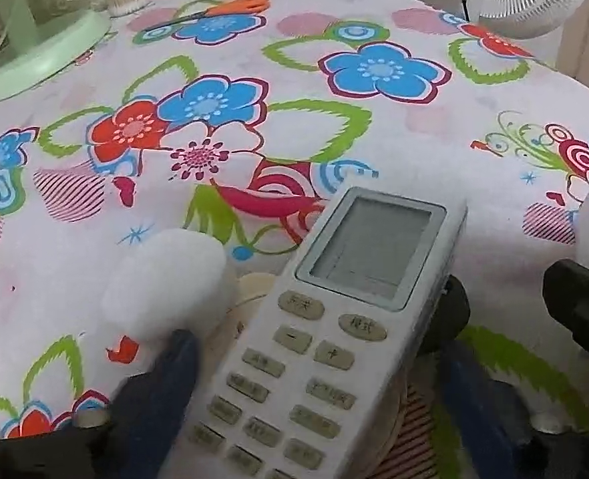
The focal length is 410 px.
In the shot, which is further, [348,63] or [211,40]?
[211,40]

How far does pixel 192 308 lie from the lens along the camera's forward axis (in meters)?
0.124

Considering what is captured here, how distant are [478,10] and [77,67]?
0.613m

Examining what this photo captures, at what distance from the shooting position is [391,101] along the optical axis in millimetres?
221

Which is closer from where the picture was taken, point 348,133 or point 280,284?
point 280,284

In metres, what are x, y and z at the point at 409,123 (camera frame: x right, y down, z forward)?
(0.061, -0.062, 0.207)

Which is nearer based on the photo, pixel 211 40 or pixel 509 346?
pixel 509 346

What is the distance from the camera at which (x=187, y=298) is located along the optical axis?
125 millimetres

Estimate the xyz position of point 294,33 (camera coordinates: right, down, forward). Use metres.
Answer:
(-0.001, -0.161, 0.294)

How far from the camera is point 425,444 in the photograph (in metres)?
0.113

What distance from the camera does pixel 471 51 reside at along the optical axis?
0.839 ft

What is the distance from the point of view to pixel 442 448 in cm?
11.1

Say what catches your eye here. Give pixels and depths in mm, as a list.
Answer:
- floral desk (380,136): 202 mm
- remote control (332,351): 102 mm

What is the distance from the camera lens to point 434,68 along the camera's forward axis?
0.796ft

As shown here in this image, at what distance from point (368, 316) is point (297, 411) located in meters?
0.031

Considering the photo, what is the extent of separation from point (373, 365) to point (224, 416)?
40mm

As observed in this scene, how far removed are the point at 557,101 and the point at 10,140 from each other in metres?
0.400

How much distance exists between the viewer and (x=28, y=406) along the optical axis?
0.132 m
